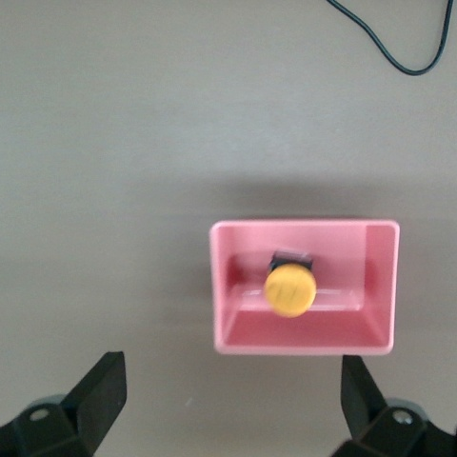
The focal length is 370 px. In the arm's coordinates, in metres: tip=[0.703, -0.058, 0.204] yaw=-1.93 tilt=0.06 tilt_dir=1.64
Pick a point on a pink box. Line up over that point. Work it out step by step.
Pink box: pixel (383, 276)
Spot straight below the gripper: (259, 262)
Gap right in the picture: about 0.107 m
Gap up in the picture: about -0.001 m
Picture right, in the arm's axes = (cos(yaw), sin(yaw)) = (cos(-1.93), sin(-1.93)) = (-0.352, -0.936)
Picture up, in the arm's axes = (-sin(yaw), cos(yaw)) = (0.936, -0.352)
Move = gap right * picture right + gap up * picture up = 0.107 * (-0.352, -0.936) + (-0.001) * (0.936, -0.352) = (-0.039, -0.100) m
New position = tip + move = (0.703, -0.058) + (-0.039, -0.100) = (0.664, -0.158) m
Length of the move = sqrt((-0.039)^2 + (-0.100)^2) = 0.107 m
Lined up to begin with (within 0.02 m)? 0.107 >= 0.02, so no
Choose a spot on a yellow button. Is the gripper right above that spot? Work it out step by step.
Yellow button: pixel (290, 290)
Spot straight below the gripper: (259, 262)
Gap right in the picture: about 0.028 m
Gap up in the picture: about -0.002 m
Picture right, in the arm's axes = (cos(yaw), sin(yaw)) = (cos(-1.93), sin(-1.93)) = (-0.352, -0.936)
Picture up, in the arm's axes = (-sin(yaw), cos(yaw)) = (0.936, -0.352)
Move = gap right * picture right + gap up * picture up = 0.028 * (-0.352, -0.936) + (-0.002) * (0.936, -0.352) = (-0.012, -0.026) m
New position = tip + move = (0.703, -0.058) + (-0.012, -0.026) = (0.691, -0.084) m
Length of the move = sqrt((-0.012)^2 + (-0.026)^2) = 0.029 m
Lined up (within 0.02 m)? 0.029 >= 0.02, so no
